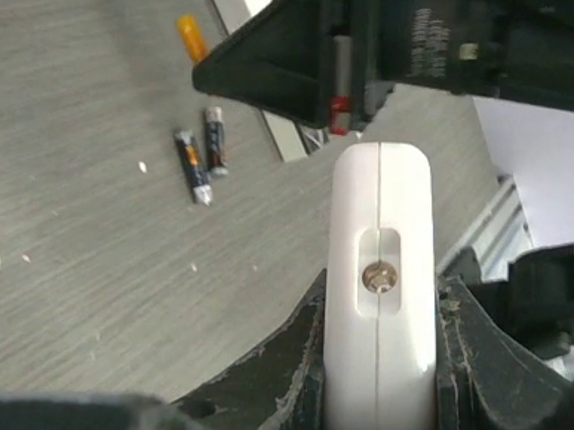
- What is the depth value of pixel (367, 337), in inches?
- 3.7 in
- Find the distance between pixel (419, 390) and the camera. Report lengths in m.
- 0.092 m
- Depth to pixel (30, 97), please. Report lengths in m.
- 0.317 m
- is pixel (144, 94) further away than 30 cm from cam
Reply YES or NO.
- YES
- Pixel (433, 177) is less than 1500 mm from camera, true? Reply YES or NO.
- YES
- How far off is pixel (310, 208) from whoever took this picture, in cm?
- 46.7 cm
